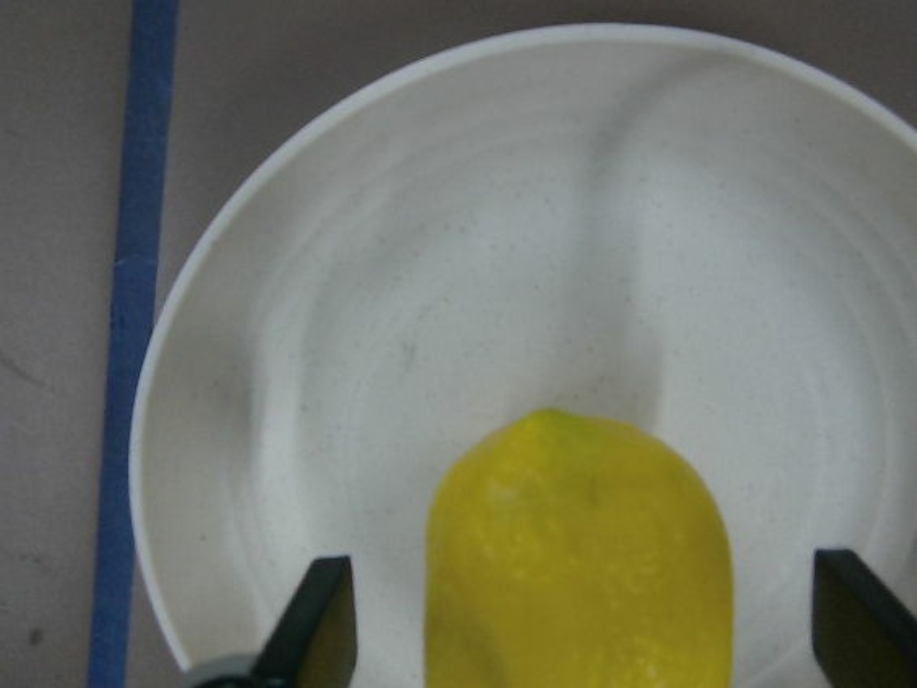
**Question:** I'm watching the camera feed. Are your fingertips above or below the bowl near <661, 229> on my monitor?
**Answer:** below

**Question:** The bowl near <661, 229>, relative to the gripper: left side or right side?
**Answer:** right

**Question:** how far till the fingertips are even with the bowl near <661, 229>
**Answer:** approximately 18 mm

